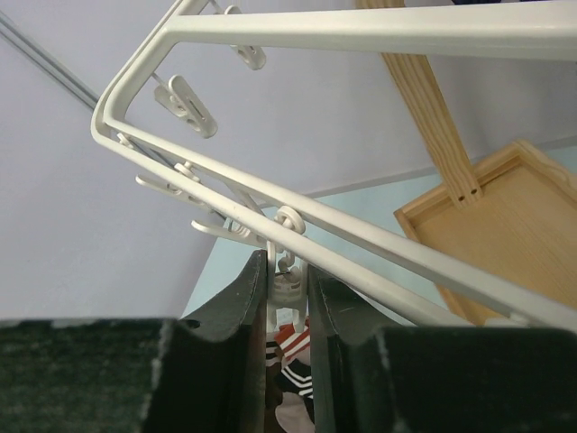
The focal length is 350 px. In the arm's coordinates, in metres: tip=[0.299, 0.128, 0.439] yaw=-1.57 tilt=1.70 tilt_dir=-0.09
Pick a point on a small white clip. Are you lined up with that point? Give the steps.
Small white clip: pixel (175, 95)
Going straight down, the gripper lands at: (289, 258)
Error right in the image: about -0.032 m
Error up in the image: about 0.091 m
Image right, in the arm's axes = (cos(yaw), sin(yaw)) = (cos(-1.57), sin(-1.57)) = (0.001, -1.000)
Image up, in the arm's axes = (-sin(yaw), cos(yaw)) = (1.000, 0.001)
Move = error right * image right + error up * image up = -0.032 * (0.001, -1.000) + 0.091 * (1.000, 0.001) = (0.091, 0.032) m
Target = tip + move = (0.299, 0.128) + (0.091, 0.032) = (0.390, 0.160) m
Distance to move = sqrt(0.091^2 + 0.032^2) = 0.096 m
Lined up (within 0.02 m)? 0.096 >= 0.02, so no
